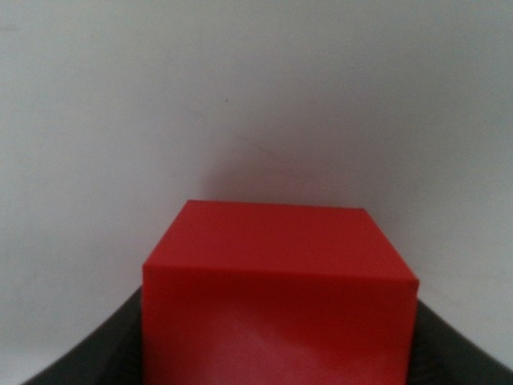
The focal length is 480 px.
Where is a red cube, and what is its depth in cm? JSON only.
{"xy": [276, 291], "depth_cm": 9.0}
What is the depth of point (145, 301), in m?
0.092
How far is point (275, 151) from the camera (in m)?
0.144
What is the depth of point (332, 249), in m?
0.105
